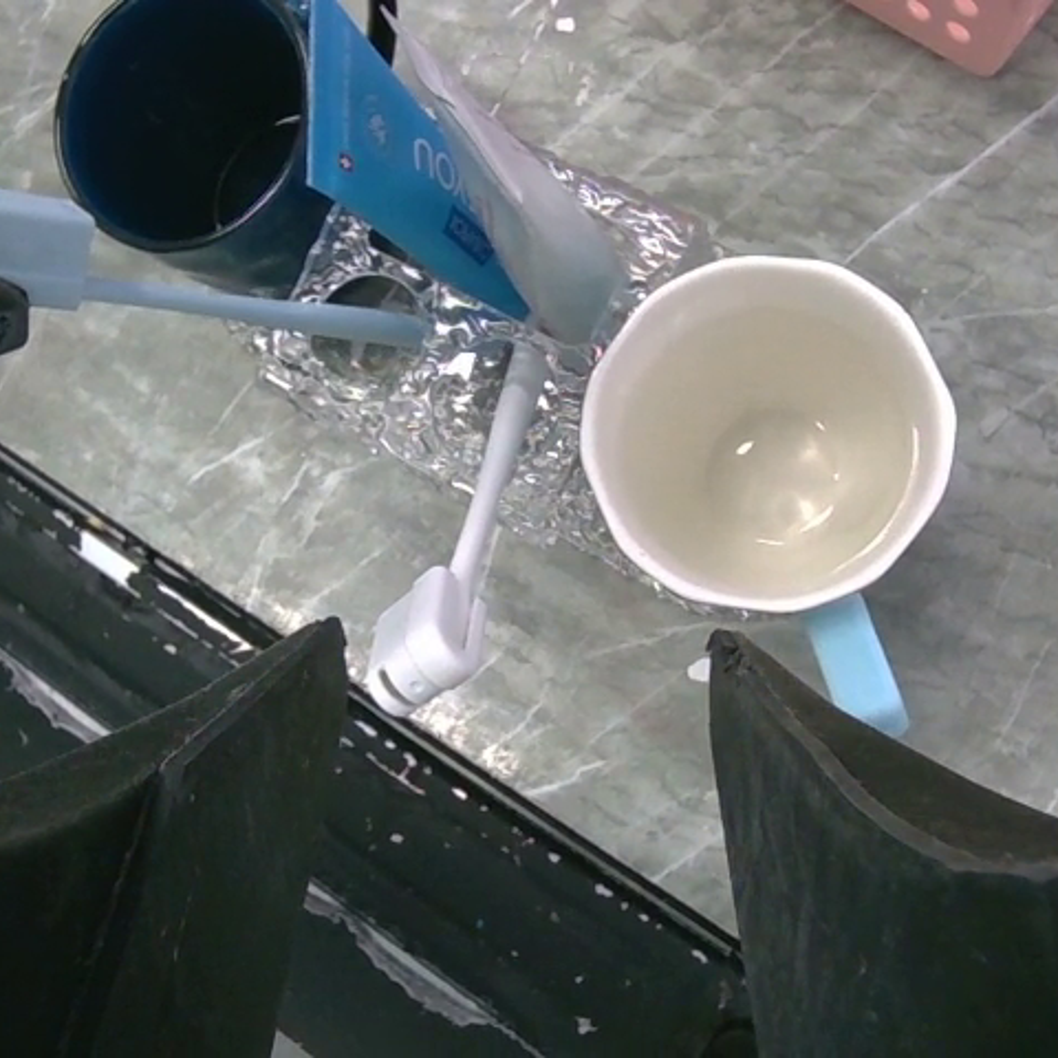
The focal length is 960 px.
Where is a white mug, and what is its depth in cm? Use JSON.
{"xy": [770, 408], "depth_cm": 27.4}
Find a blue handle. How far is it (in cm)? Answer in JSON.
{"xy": [860, 684], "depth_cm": 22.0}
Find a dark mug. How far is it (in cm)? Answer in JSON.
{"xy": [179, 111], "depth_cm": 33.9}
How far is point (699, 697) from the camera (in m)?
0.330
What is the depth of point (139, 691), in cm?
38.0
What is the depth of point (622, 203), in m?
0.315
